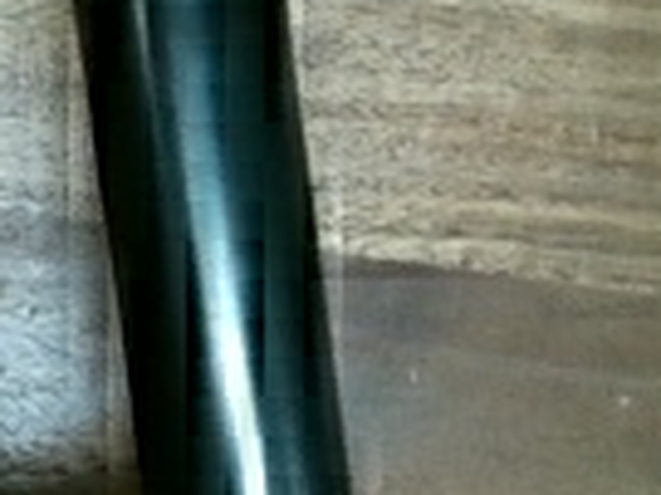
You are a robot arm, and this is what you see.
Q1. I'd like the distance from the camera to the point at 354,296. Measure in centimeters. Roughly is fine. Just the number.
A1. 22

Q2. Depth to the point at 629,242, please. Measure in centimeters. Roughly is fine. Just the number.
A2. 23

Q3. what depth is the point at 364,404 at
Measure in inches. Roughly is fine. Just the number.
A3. 9

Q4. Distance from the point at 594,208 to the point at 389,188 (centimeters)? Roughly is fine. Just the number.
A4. 3

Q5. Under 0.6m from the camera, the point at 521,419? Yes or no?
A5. yes

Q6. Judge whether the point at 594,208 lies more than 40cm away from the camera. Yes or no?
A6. no

